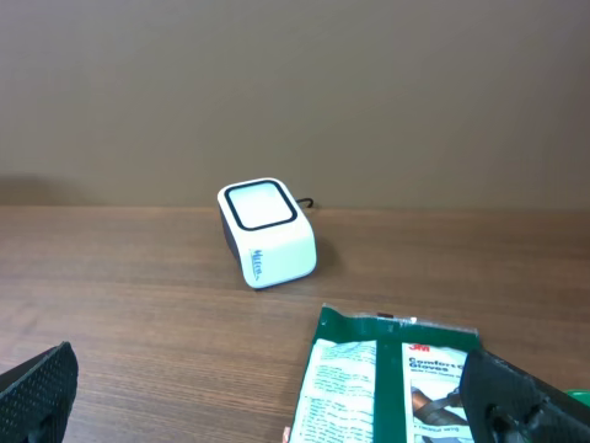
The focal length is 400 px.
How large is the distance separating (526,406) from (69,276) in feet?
1.761

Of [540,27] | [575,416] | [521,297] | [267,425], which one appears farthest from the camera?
[540,27]

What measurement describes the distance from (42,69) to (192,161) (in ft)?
0.930

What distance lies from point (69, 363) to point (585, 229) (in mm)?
611

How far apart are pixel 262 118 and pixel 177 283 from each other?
0.905ft

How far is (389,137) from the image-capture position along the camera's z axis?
0.576 metres

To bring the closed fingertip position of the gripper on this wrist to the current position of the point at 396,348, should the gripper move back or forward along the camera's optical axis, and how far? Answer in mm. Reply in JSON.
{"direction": "forward", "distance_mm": 230}

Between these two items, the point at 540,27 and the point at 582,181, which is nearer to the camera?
the point at 540,27

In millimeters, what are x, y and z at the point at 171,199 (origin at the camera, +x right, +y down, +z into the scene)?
(-217, -38, 686)

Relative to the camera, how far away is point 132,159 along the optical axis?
26.08 inches

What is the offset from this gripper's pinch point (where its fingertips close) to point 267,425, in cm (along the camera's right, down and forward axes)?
(-1.4, 11.6, 19.9)

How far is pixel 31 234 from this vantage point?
62.0cm

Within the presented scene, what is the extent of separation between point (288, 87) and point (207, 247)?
25.3 cm

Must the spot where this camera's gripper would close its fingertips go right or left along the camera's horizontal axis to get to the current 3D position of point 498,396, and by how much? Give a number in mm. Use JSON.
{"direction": "right", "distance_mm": 47}

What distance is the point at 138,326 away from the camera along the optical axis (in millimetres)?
399

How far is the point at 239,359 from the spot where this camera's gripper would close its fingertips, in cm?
27.7

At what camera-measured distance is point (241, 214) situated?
46.2 centimetres

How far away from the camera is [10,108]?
0.656m

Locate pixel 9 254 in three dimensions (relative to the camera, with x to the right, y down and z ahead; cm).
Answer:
(-42.5, 4.8, 56.1)

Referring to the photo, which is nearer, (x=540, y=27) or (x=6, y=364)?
(x=6, y=364)

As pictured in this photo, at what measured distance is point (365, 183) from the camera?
0.615 m

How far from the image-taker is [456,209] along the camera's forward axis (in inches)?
23.83

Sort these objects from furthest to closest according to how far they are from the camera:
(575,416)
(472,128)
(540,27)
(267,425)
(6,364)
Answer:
1. (472,128)
2. (540,27)
3. (6,364)
4. (267,425)
5. (575,416)

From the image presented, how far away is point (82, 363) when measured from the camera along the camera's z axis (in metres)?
0.356

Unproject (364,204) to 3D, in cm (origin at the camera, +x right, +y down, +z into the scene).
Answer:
(10.7, -2.6, 63.0)

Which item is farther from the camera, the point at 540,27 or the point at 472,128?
the point at 472,128

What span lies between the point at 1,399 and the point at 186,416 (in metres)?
0.267
